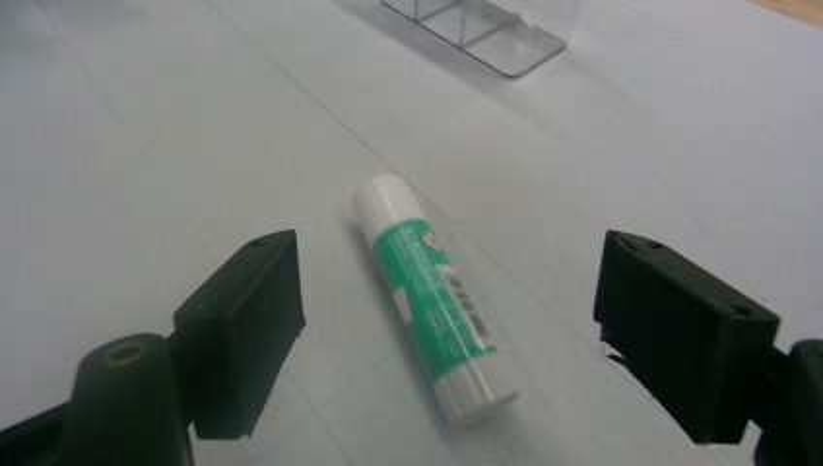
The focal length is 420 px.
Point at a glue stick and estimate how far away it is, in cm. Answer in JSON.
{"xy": [433, 296], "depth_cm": 14.4}
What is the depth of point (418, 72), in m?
0.253
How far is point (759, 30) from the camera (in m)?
0.283
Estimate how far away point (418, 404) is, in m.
0.149
